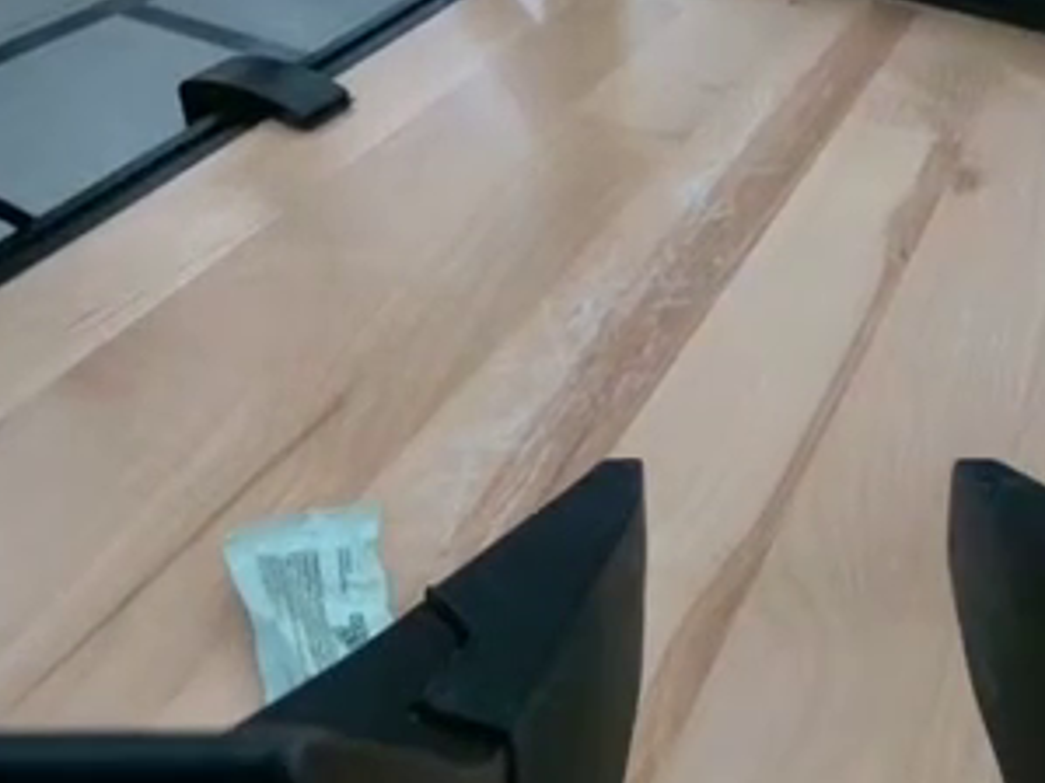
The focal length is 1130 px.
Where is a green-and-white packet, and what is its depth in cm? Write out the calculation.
Position in the image: (302, 561)
Edge pixels: (250, 617), (387, 577)
Size in the image = sqrt((387 - 250)^2 + (617 - 577)^2) = 143 px
Actual size: about 2.9 cm
Distance from the camera = focal length * actual size / size in the image = 1130 * 2.9 / 143 = 22.9 cm
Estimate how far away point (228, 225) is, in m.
0.354
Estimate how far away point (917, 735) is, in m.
0.232
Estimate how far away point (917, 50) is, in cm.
49.3
